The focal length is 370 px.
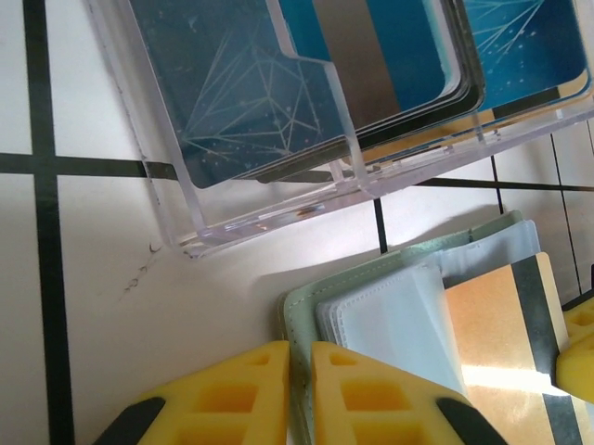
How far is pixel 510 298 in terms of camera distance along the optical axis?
142 mm

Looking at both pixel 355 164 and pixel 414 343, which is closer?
pixel 355 164

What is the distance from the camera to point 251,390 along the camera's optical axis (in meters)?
0.070

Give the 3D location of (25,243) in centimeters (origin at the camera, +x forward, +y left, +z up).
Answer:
(6.9, 5.1, -0.4)

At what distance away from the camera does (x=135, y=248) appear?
3.19 inches

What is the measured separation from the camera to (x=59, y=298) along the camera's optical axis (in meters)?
0.071

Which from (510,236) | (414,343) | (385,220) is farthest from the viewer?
(510,236)

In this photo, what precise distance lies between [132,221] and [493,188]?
179mm

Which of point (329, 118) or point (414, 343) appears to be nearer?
point (329, 118)

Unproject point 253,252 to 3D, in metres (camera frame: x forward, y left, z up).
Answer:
(0.099, 0.011, -0.008)

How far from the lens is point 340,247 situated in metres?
0.119

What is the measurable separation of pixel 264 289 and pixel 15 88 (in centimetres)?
7.0

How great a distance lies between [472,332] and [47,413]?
0.128m

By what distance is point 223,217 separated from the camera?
0.312ft

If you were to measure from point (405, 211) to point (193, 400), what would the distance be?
105mm

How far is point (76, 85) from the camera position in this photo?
78 millimetres

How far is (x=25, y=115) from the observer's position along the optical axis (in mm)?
72
